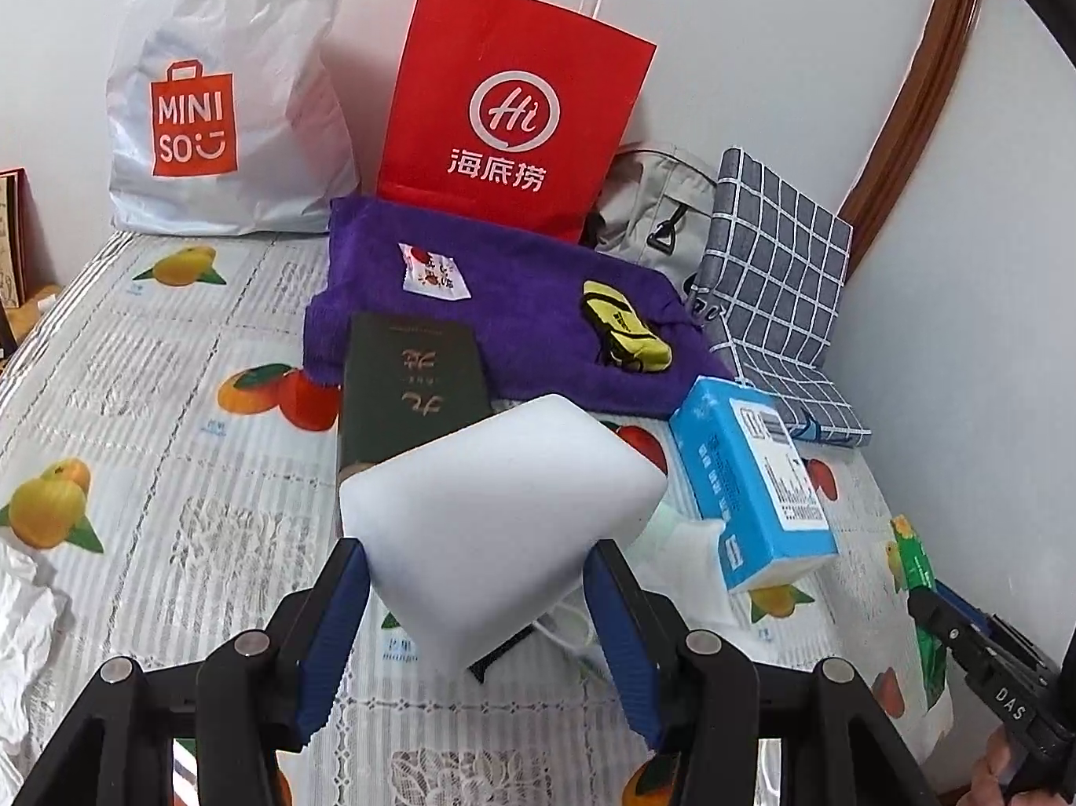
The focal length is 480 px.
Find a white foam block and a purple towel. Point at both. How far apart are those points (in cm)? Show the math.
White foam block: at (500, 510), depth ≈ 11.8 cm
Purple towel: at (508, 306), depth ≈ 42.2 cm
Offset across the image ≈ 13.0 cm
Depth offset = 42.2 − 11.8 = 30.4 cm
Total distance = √(offset across the image² + depth offset²) = √(13.0² + 30.4²) = 33.1 cm
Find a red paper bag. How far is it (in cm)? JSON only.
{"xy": [508, 125], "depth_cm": 39.2}
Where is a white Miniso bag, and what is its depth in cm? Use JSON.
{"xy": [225, 86], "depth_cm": 25.9}
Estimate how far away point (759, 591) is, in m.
0.297
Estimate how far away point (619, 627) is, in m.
0.086
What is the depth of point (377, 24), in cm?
37.8
